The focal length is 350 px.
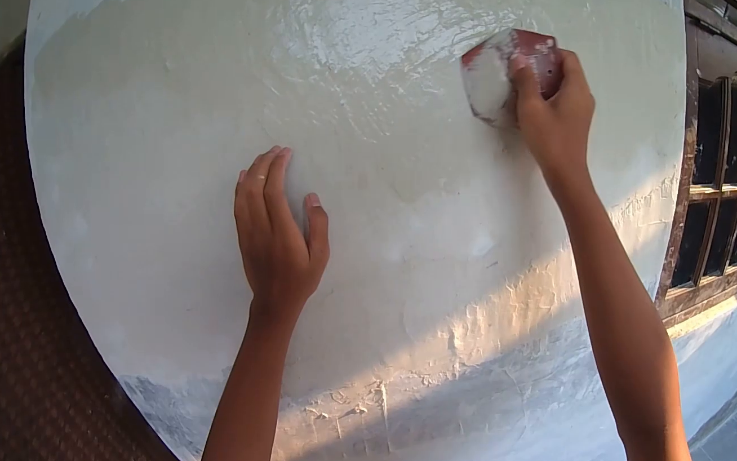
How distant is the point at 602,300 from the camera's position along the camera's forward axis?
237 millimetres

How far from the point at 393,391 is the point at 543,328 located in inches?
9.11

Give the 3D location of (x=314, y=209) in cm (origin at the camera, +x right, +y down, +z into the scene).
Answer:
(-5.2, -2.0, 32.7)

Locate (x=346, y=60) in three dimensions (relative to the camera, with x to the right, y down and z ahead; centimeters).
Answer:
(-2.5, -15.5, 29.2)

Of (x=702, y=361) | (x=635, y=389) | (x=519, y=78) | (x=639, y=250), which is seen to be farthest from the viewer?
(x=702, y=361)

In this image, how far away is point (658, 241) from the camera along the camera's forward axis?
0.40 meters

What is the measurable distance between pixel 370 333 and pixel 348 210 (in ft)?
0.51

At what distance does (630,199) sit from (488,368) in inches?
12.43

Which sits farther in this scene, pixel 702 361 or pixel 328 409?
pixel 702 361

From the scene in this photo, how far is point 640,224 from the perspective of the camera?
15.01 inches

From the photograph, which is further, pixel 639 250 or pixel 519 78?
pixel 639 250

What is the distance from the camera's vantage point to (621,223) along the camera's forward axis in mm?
377

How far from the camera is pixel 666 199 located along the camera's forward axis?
0.37 meters

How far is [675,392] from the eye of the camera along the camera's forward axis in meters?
0.19

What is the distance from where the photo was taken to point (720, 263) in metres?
0.49

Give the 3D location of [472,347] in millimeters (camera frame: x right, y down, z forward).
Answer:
(134, 155, 425)

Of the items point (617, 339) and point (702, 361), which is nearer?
point (617, 339)

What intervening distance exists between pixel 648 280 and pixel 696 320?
0.33 m

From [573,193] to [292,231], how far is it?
0.797 feet

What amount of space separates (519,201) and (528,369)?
27.3 cm

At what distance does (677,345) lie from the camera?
0.49 m

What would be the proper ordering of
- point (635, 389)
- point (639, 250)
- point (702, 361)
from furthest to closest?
point (702, 361)
point (639, 250)
point (635, 389)

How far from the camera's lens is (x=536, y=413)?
1.652ft
